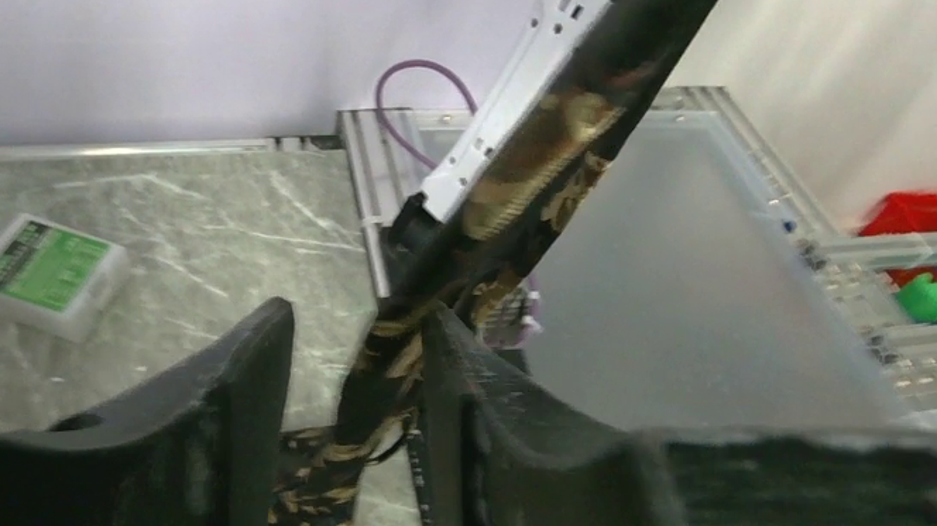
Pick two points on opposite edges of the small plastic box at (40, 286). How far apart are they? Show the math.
Actual size ≈ 9.0 cm
Edge pixels: (28, 323), (62, 225)
Apparent size = √((62 − 28)² + (323 − 225)²) = 104 px
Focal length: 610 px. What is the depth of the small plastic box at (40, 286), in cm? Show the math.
Depth = focal length × actual size ÷ apparent size = 610 × 9.0 ÷ 104 = 52.8 cm
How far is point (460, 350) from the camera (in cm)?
10.6
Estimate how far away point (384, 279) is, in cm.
60.4
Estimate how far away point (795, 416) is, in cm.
57.2
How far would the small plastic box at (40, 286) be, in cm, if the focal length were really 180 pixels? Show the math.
Depth = focal length × actual size ÷ apparent size = 180 × 9.0 ÷ 104 = 15.6 cm
